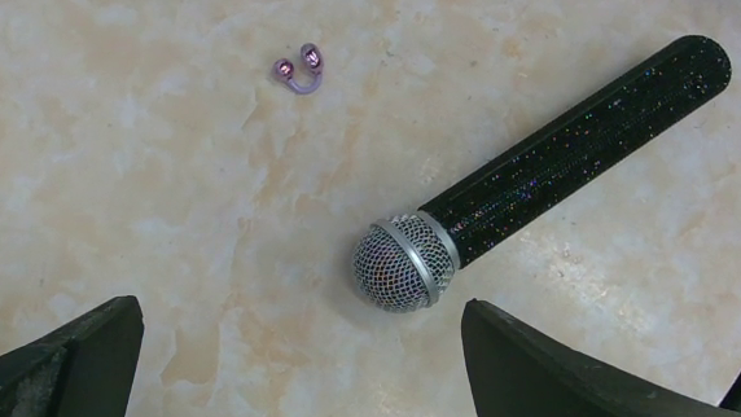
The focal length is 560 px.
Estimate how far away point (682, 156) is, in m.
0.325
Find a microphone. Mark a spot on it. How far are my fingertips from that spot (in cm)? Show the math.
Where the fingertips would meet: pixel (296, 316), depth ≈ 14.9 cm
Microphone: pixel (529, 179), depth ≈ 28.8 cm
Forward = object depth - fingertip depth = 28.8 - 14.9 = 13.9 cm
Right of the fingertips ≈ 12.0 cm
Down from the fingertips ≈ -5.2 cm
Straight-line distance = √(forward² + right² + down²) = √(13.9² + 12.0² + (-5.2)²) = 19.1 cm
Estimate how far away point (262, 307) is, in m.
0.314
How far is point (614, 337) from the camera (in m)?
0.309
